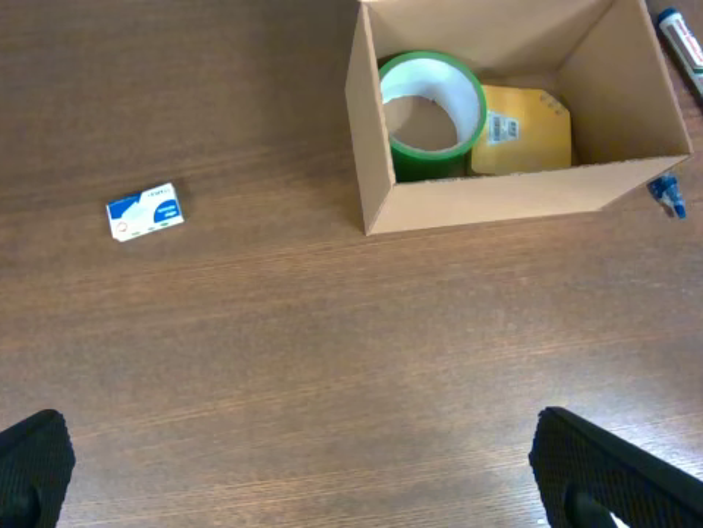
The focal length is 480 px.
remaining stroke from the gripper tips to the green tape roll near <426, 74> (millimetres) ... 329
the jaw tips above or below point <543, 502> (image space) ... above
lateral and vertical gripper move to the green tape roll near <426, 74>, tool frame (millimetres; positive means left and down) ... -92, -43
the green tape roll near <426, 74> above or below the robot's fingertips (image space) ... above
